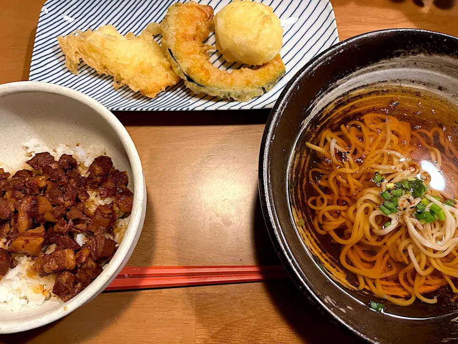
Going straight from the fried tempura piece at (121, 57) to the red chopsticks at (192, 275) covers 18 centimeters.
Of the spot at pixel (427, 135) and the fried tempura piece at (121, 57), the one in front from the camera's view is the spot at pixel (427, 135).
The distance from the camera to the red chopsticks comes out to 32 centimeters.
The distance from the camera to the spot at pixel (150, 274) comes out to 32 centimeters.
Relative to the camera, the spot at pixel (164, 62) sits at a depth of 36 centimeters.
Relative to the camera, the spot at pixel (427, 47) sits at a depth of 28 centimeters.
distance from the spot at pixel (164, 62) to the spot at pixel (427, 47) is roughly 20 centimeters
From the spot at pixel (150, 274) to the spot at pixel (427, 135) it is 22 centimeters.
